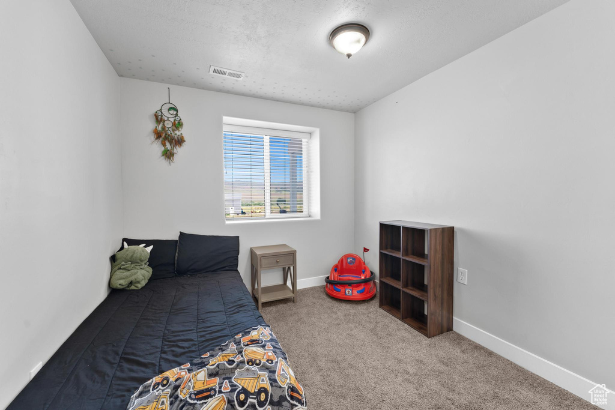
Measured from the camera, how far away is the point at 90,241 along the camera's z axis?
69.6 inches

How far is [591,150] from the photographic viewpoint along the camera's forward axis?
1.47 m

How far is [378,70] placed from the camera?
238 cm

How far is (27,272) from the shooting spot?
112cm

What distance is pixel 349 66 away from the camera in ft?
7.57

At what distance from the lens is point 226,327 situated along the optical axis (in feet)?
5.00

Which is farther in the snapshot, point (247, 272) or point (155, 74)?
point (247, 272)

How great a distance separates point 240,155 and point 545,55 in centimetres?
290

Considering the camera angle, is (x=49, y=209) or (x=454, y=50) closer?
(x=49, y=209)

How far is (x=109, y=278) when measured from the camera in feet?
6.90

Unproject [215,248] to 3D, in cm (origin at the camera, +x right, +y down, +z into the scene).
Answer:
(-99, 47, 268)

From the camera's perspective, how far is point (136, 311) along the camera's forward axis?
172 centimetres

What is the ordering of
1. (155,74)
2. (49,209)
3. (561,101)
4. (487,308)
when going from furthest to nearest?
(155,74) > (487,308) > (561,101) > (49,209)

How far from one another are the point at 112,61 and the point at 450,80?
3027 millimetres

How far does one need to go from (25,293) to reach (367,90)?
10.2 feet

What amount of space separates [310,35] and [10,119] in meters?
1.76

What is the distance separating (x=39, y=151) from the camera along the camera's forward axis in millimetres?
1219

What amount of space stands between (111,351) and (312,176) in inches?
110

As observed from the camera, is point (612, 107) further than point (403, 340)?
No

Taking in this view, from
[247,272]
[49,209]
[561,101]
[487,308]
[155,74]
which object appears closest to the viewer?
[49,209]

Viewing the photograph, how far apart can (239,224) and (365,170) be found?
1807 millimetres

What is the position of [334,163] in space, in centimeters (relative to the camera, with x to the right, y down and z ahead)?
(39, -58, 351)

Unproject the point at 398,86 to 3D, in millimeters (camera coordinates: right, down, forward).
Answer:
(1005, -1307, 2752)
